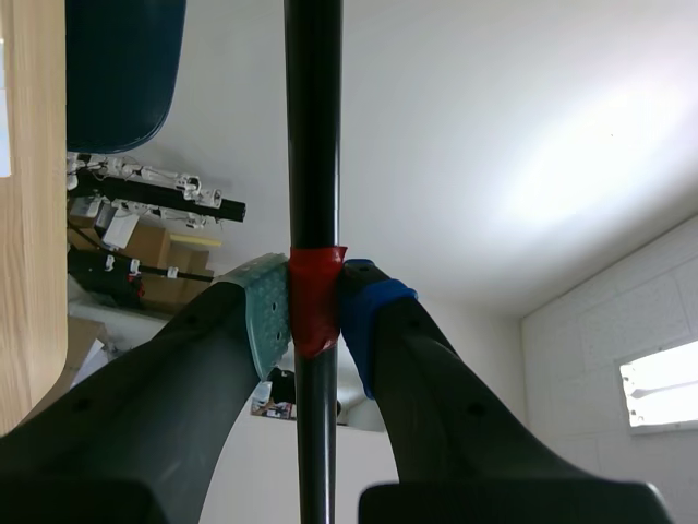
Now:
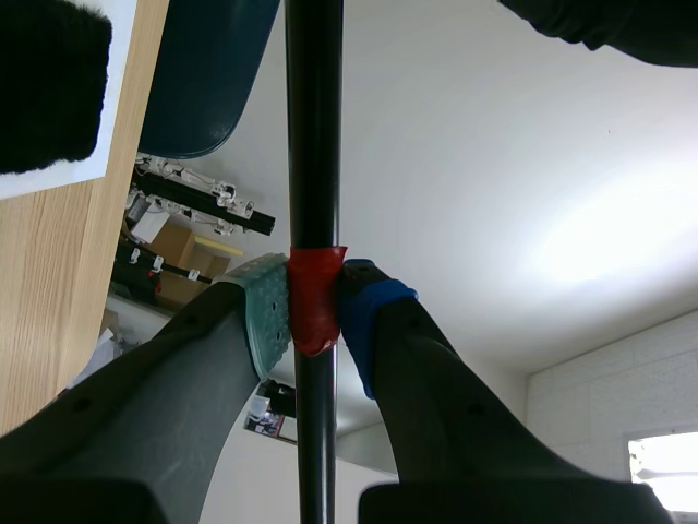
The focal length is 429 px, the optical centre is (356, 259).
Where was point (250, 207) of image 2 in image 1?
[218, 196]
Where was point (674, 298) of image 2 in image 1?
[647, 222]
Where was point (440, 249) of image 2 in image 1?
[414, 209]
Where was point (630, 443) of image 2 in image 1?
[622, 367]
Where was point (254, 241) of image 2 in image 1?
[229, 230]
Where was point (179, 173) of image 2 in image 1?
[139, 172]
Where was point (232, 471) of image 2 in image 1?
[247, 456]
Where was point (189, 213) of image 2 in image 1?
[158, 211]
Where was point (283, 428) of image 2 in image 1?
[289, 408]
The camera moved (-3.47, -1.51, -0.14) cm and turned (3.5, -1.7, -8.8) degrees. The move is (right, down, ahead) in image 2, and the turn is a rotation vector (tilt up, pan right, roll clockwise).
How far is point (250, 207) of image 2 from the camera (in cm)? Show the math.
Same point in image 1: (218, 196)
Lens distortion: small
With the camera's turn undone = (218, 196) rotated by (-3.5, 1.7, 8.8) degrees = (242, 204)
Parallax in x = 242 - 250 = -8 px, too small to triangulate
Depth by eye ~ 181.4 cm
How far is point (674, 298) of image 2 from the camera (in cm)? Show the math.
Same point in image 1: (647, 222)
Lens distortion: small
With the camera's turn undone = (647, 222) rotated by (-3.5, 1.7, 8.8) degrees = (666, 295)
Parallax in x = 666 - 674 = -8 px, too small to triangulate
Depth by eye ~ 184.0 cm
